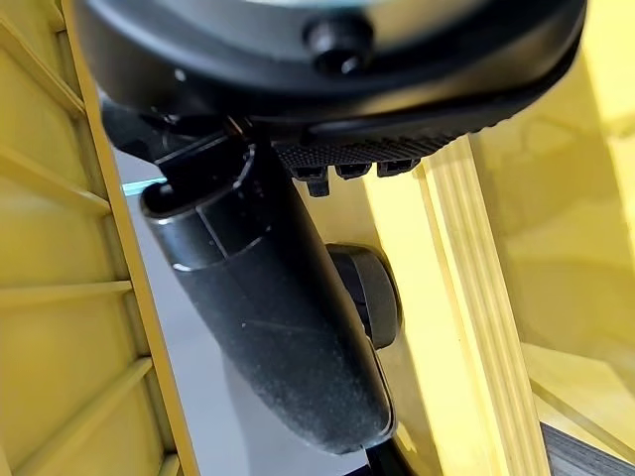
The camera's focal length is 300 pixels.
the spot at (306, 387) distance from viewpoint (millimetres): 71
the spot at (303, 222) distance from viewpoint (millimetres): 63
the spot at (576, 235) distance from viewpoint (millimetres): 479
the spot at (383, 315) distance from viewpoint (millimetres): 340
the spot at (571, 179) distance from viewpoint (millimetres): 462
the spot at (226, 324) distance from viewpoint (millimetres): 62
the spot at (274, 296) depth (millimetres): 60
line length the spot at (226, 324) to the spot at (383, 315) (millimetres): 300
